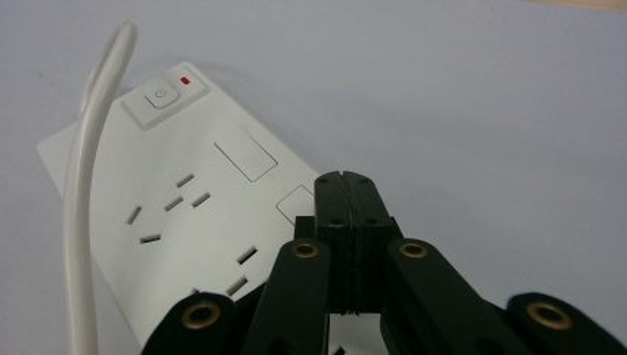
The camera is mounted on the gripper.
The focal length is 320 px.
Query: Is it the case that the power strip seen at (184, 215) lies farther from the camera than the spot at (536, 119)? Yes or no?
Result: no
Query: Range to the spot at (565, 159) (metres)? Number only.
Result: 0.156
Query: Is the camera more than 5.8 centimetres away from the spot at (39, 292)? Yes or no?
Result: yes
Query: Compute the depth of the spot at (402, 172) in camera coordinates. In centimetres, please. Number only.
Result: 15.8
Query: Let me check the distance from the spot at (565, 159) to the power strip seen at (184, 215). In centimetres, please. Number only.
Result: 17.8
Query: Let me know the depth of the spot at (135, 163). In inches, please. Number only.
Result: 5.5
